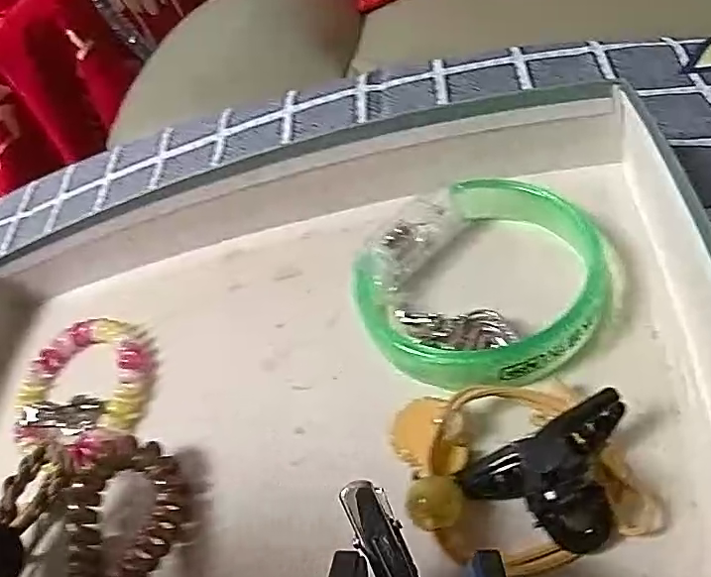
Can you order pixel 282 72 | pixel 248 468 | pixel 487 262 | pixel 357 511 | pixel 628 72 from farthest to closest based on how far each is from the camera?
pixel 282 72 → pixel 628 72 → pixel 487 262 → pixel 248 468 → pixel 357 511

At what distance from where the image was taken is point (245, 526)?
15.6cm

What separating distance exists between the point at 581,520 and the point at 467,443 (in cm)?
3.8

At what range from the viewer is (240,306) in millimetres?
215

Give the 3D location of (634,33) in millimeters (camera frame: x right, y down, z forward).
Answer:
(224, -228, 449)

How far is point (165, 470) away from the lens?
164 millimetres

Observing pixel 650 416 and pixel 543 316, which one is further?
pixel 543 316

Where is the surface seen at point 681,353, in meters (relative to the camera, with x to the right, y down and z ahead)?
(0.088, 0.015, 0.149)

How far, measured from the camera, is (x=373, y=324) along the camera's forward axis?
0.569ft

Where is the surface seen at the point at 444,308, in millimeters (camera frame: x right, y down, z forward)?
(27, 6, 184)

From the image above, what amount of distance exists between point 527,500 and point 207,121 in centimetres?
28.2

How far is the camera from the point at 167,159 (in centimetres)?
32.6

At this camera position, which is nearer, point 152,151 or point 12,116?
point 152,151

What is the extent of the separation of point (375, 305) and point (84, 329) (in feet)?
0.418

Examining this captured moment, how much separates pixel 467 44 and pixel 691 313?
437 millimetres

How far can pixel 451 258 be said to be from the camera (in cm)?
19.7

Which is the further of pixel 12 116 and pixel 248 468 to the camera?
pixel 12 116

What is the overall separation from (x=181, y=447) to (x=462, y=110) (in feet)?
0.470

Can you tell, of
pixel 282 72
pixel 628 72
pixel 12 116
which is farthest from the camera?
pixel 12 116

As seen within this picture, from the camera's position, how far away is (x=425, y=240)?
19.5cm

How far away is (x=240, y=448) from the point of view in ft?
0.570

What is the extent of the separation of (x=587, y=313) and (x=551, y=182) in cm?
7.0

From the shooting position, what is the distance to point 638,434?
5.43 inches
